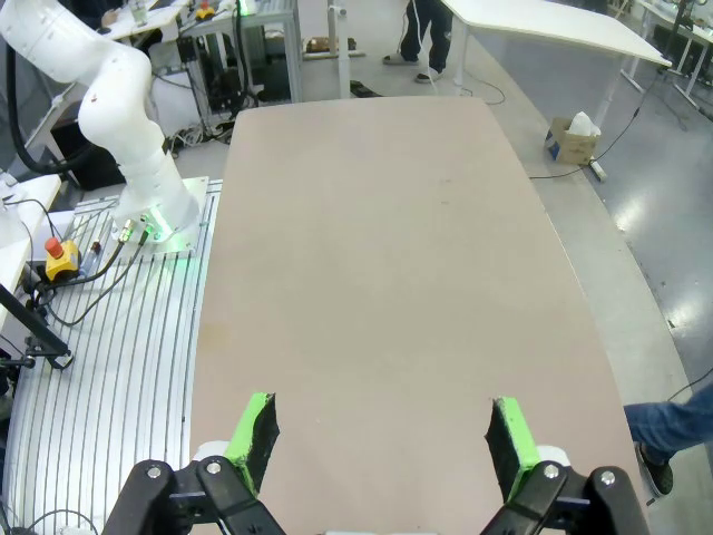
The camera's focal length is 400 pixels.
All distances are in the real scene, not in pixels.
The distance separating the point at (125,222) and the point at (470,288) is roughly 73 centimetres.
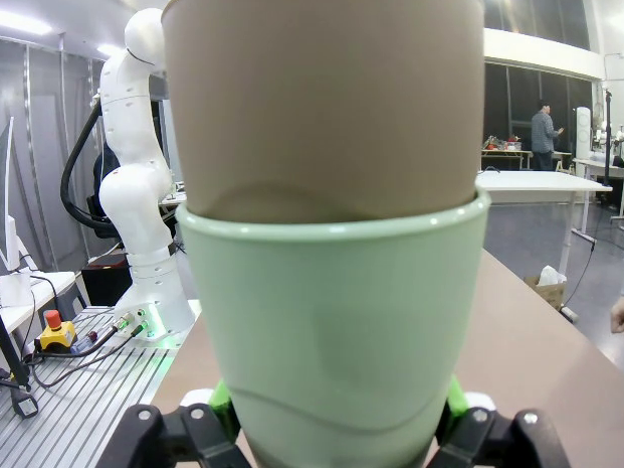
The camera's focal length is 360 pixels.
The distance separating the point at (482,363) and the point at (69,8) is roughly 413 centimetres.
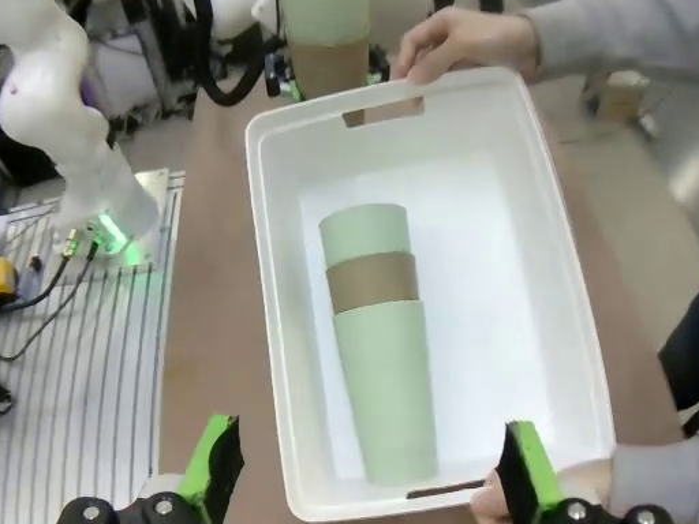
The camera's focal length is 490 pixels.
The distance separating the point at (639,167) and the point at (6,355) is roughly 241 centimetres.
